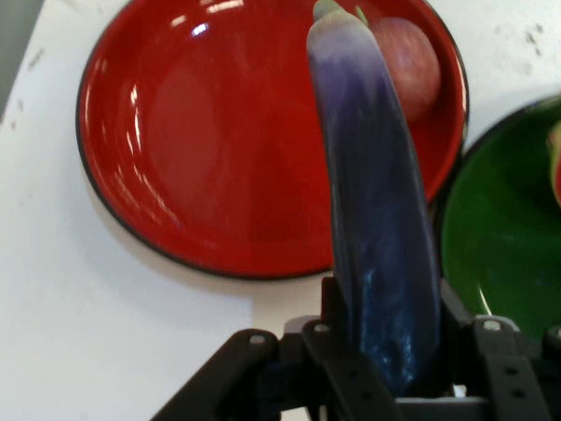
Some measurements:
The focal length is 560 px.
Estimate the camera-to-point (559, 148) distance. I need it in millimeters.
about 291 millimeters
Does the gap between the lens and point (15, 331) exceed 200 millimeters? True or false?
true
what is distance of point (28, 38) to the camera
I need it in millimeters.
about 434 millimeters
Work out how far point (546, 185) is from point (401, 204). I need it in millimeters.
about 244 millimeters
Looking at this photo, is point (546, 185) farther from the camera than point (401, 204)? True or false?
true
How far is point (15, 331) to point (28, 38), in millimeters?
about 224 millimeters
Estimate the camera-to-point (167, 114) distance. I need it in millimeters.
about 389 millimeters
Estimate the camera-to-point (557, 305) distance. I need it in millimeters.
about 330 millimeters
